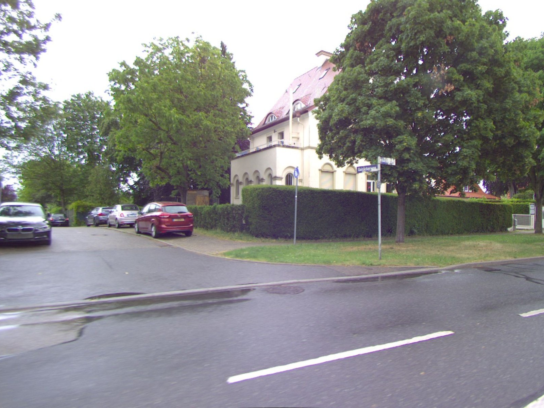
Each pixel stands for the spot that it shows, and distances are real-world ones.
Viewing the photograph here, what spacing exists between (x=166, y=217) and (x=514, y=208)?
31290mm

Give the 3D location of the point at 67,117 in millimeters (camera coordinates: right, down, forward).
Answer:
(-8734, -3562, 14607)

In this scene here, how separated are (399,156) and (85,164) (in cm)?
4367

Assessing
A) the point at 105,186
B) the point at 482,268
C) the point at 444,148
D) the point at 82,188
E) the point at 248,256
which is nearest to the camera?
the point at 482,268

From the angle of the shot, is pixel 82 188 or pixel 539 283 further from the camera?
pixel 82 188

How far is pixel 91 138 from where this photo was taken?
4191 centimetres

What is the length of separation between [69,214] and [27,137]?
96.8 ft

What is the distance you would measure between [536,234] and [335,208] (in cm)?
1133

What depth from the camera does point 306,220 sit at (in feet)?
52.0

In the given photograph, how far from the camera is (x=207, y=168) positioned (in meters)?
22.2

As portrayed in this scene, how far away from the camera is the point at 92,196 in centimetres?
3987

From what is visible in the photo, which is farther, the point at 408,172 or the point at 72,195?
the point at 72,195

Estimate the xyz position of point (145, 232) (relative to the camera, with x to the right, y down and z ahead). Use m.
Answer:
(-6.08, 1.33, 16.30)

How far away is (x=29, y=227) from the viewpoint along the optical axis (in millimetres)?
11494

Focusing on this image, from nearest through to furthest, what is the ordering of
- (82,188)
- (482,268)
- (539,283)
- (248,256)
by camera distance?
(539,283)
(482,268)
(248,256)
(82,188)

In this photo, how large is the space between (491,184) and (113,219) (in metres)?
62.3

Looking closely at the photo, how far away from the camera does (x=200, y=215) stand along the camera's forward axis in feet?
60.0

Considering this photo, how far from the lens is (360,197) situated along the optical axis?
17.5 m

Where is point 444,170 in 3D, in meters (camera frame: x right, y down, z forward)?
(5.96, -1.10, 11.37)

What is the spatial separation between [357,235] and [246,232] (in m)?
5.92

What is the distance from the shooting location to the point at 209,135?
69.4 feet

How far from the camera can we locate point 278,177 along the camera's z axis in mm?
24908

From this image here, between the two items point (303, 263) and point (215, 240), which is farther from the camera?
point (215, 240)
